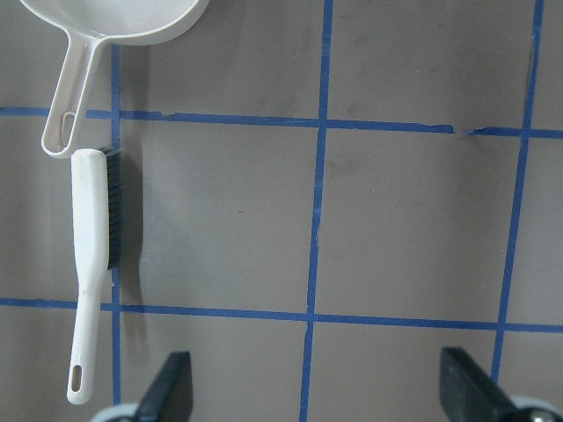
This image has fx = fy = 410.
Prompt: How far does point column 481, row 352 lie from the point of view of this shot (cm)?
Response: 51.1

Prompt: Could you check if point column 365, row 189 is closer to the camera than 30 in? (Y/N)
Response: Y.

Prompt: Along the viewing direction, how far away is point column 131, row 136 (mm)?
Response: 483

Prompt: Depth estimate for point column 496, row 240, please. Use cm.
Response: 49.2

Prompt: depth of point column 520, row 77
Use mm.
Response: 465

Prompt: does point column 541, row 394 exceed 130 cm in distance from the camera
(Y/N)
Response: N.

